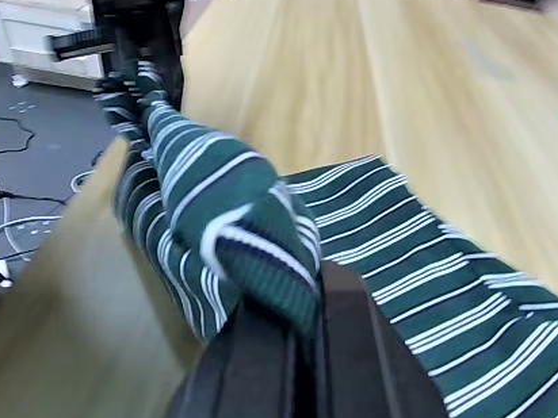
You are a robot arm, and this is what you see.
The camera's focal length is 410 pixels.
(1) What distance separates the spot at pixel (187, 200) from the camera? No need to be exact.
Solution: Approximately 8 centimeters.
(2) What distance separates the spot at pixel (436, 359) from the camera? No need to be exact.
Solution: Approximately 20 centimeters.
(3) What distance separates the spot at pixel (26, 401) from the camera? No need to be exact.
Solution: Approximately 19 centimeters.
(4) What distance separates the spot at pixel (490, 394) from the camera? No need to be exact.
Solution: Approximately 19 centimeters.
